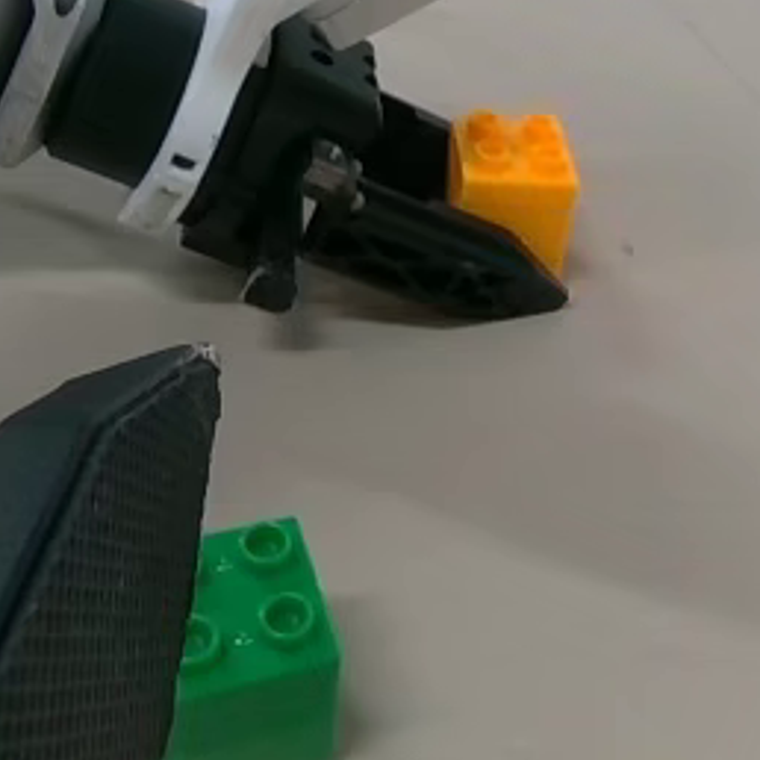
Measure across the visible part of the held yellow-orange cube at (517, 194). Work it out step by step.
True size ≈ 3.5 cm
Endpoints: (449, 189), (575, 200)
Size in the image = √((575 - 449)² + (200 - 189)²) = 126 px
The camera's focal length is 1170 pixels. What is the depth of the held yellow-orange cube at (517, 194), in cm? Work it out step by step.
Distance = focal length × true size / size in the image = 1170 × 3.5 / 126 = 32.5 cm
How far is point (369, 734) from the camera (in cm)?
22.1
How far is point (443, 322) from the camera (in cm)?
31.2
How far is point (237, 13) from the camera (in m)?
0.259
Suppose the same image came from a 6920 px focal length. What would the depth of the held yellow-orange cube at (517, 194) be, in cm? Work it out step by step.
Distance = focal length × true size / size in the image = 6920 × 3.5 / 126 = 192.2 cm
